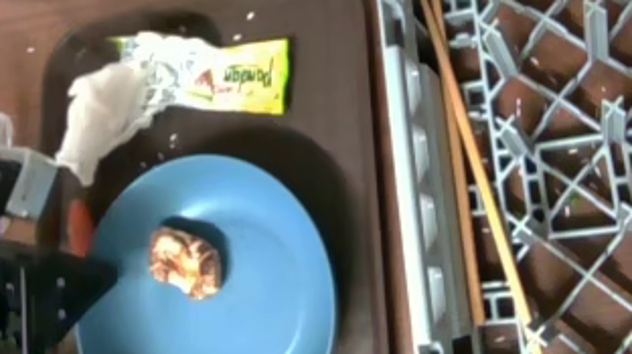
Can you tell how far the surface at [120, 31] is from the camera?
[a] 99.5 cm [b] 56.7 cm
[b] 56.7 cm

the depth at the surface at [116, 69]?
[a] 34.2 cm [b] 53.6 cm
[b] 53.6 cm

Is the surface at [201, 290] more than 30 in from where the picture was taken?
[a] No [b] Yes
[a] No

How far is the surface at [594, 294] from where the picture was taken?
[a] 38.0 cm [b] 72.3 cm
[a] 38.0 cm

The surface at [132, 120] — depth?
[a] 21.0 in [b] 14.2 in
[a] 21.0 in

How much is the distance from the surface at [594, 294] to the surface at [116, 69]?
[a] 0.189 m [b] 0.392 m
[b] 0.392 m

